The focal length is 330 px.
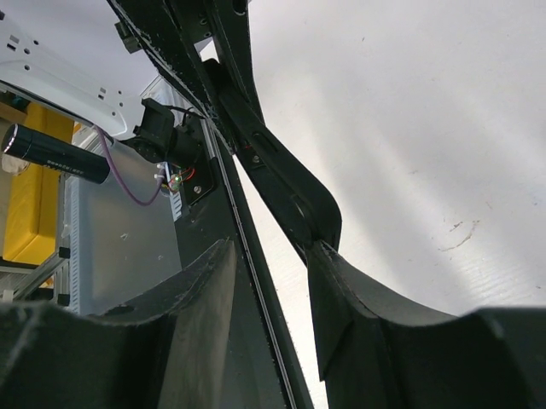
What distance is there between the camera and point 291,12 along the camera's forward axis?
590 mm

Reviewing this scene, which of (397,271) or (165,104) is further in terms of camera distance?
(165,104)

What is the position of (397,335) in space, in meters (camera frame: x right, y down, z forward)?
(0.017, 0.018, 0.046)

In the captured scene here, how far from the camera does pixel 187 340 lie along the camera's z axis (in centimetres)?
7.0

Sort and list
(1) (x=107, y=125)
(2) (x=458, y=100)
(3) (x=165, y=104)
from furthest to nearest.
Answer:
(3) (x=165, y=104) > (1) (x=107, y=125) > (2) (x=458, y=100)

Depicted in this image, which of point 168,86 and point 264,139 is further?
point 168,86

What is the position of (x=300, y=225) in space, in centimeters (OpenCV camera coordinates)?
(1.2, 0.8, 14.8)

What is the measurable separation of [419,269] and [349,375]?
311 millimetres

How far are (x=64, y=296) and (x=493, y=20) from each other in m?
0.935

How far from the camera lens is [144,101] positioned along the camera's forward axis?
0.522 metres

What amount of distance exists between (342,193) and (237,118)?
275 millimetres

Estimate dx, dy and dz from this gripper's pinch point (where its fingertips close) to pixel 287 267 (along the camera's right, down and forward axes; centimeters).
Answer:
(2.0, 6.4, 29.7)

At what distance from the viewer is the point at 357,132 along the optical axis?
443 millimetres

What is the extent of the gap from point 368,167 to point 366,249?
0.343 ft

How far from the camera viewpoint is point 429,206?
14.35 inches

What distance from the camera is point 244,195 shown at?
53.5 centimetres

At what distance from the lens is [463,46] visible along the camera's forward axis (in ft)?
1.284

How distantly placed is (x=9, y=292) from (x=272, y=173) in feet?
3.502

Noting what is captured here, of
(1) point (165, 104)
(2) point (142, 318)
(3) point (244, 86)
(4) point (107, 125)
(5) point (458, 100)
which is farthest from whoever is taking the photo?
(1) point (165, 104)

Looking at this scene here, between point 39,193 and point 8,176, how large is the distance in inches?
19.75

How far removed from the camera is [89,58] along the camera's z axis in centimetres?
72.4

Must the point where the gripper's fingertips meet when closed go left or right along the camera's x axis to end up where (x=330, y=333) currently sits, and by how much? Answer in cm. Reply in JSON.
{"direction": "right", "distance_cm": 1.8}

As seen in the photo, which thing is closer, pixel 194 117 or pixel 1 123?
pixel 194 117

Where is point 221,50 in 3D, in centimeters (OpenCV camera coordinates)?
(-2.9, -8.6, 18.1)

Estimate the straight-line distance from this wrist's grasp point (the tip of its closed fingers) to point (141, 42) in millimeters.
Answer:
122

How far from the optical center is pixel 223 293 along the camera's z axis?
0.119 meters

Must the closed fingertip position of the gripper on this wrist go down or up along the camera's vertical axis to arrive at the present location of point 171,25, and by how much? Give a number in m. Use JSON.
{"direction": "up", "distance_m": 0.106}
